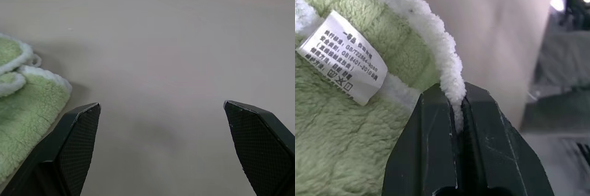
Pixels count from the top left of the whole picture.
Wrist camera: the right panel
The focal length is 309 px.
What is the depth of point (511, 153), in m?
0.07
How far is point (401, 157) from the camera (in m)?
0.06
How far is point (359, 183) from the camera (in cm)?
7.9
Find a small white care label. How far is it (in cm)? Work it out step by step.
Position in the image: (341, 57)
Endpoints: (315, 30), (378, 90)
Apparent span = √((378 − 315)² + (90 − 30)²) = 87 px
Physical span ≈ 2.8 cm
Depth = focal length × physical span / apparent span = 309 × 2.8 / 87 = 9.9 cm
